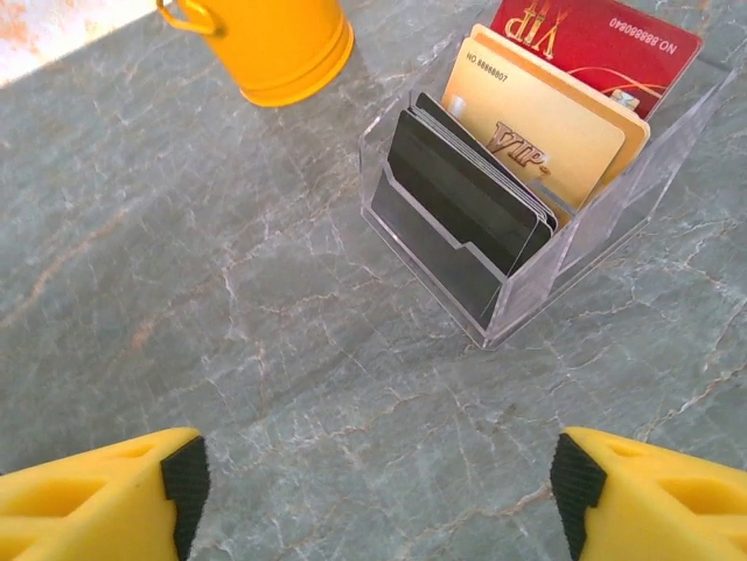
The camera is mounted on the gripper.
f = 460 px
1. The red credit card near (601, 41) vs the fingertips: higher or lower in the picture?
higher
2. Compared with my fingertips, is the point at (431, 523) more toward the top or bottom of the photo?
bottom
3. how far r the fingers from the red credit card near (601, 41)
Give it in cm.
~17.1 centimetres
